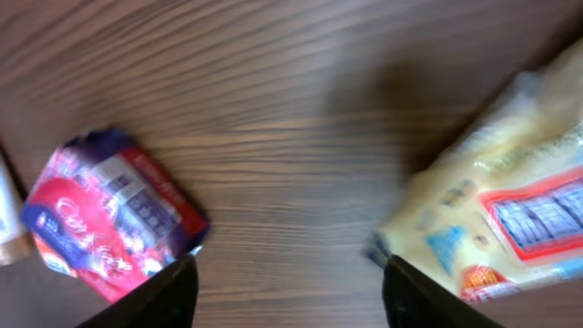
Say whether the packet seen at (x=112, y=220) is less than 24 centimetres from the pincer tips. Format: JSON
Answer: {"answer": true}
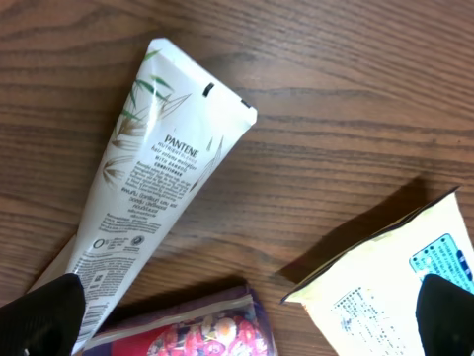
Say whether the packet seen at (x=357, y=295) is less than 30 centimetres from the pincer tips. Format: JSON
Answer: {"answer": true}
